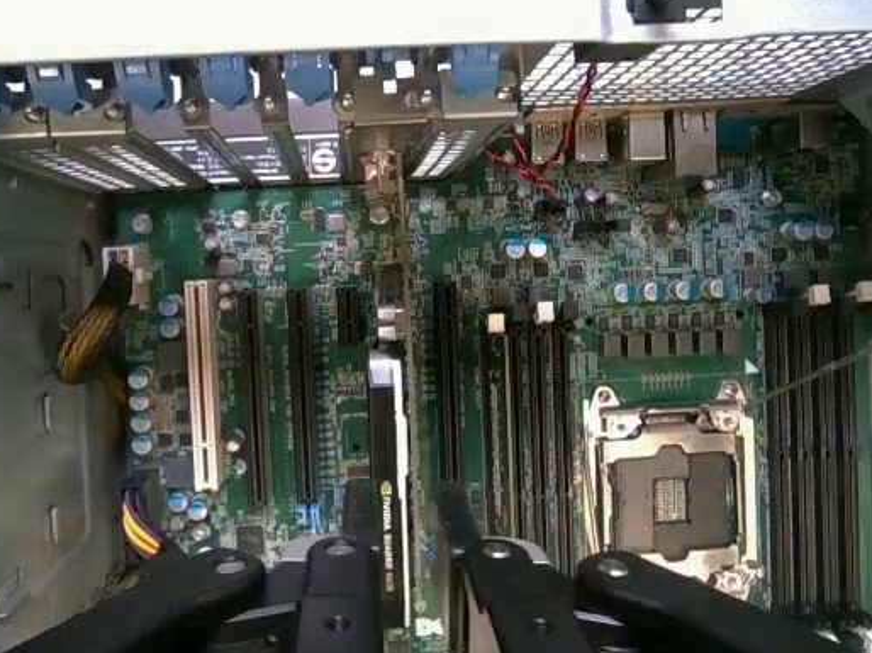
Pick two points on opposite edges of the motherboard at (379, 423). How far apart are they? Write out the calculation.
Physical span ≈ 30.0 cm
Endpoints: (127, 457), (825, 365)
Apparent span = √((825 - 127)² + (457 - 365)²) = 704 px
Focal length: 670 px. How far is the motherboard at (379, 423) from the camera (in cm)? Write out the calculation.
Distance from the camera = focal length · physical span / apparent span = 670 · 30.0 / 704 = 28.6 cm
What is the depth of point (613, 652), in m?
0.09
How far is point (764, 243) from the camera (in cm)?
28.7
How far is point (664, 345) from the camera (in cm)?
28.0
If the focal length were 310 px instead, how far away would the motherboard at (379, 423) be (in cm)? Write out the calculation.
Distance from the camera = focal length · physical span / apparent span = 310 · 30.0 / 704 = 13.2 cm
